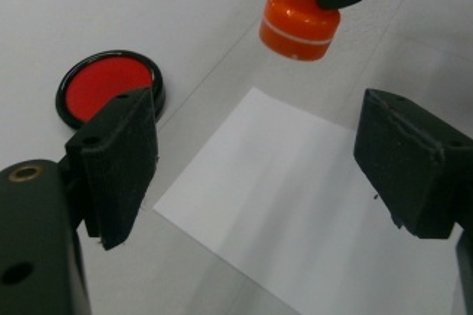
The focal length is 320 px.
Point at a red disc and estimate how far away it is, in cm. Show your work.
Location: (116, 75)
Edges: (66, 104), (141, 63)
Size in pixels = √((141 - 66)² + (104 - 63)²) = 85 px
True size ≈ 5.4 cm
Depth = focal length · true size / size in pixels = 320 · 5.4 / 85 = 20.3 cm
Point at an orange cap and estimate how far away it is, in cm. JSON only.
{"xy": [299, 25], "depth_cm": 10.2}
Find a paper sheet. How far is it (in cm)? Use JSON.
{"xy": [268, 198], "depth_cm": 17.7}
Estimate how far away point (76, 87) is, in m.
0.207
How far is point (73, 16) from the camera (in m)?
0.264
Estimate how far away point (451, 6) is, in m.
0.264
